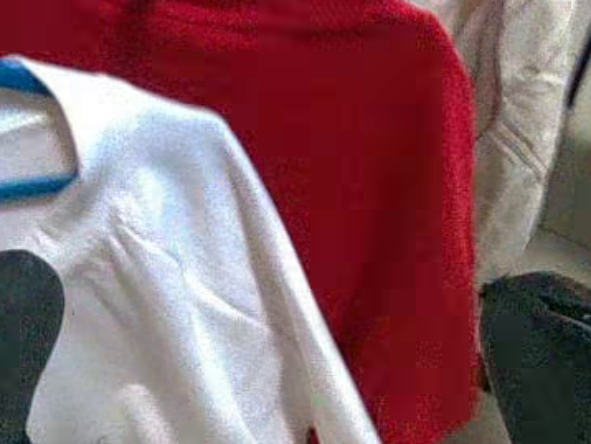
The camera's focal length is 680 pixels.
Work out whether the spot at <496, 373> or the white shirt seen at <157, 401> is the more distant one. the white shirt seen at <157, 401>
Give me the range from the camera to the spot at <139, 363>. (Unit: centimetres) 29.8 cm
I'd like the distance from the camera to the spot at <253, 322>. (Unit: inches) 12.2 in
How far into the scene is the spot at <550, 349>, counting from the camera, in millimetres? 86 mm
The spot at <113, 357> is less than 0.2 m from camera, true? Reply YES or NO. NO
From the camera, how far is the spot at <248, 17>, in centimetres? 28.7 cm
